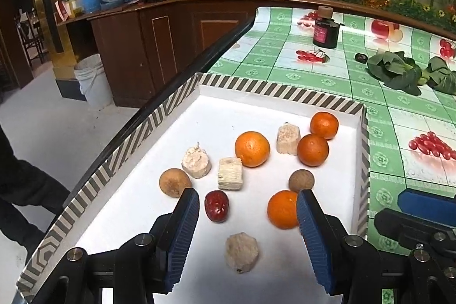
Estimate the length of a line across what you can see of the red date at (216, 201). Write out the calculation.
Real size ≈ 2.7 cm
Endpoints: (216, 190), (216, 223)
Size in pixels = 223 - 190 = 33 px
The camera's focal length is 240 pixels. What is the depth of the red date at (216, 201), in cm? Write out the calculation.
Distance = focal length × real size / size in pixels = 240 × 2.7 / 33 = 19.6 cm
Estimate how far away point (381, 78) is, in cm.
38.0
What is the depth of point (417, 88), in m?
0.372
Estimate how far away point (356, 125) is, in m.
0.266
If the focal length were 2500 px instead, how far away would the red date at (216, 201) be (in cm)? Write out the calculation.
Distance = focal length × real size / size in pixels = 2500 × 2.7 / 33 = 204.5 cm
